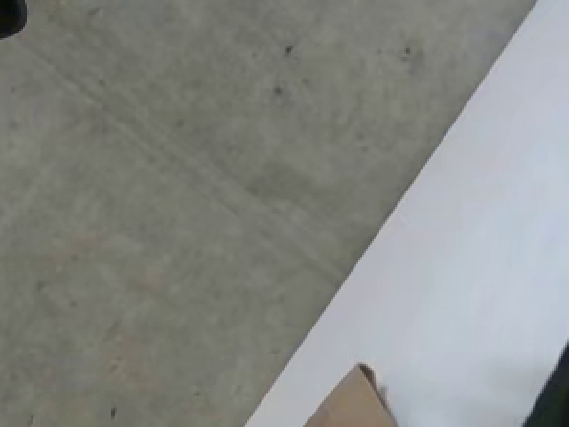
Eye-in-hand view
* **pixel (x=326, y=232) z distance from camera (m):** 0.687
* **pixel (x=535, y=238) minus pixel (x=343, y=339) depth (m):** -0.158
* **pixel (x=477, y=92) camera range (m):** 0.721
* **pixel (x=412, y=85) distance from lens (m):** 0.715
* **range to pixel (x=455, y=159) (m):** 0.648
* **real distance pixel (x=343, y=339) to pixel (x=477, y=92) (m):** 0.287
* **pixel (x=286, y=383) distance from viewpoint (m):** 0.642
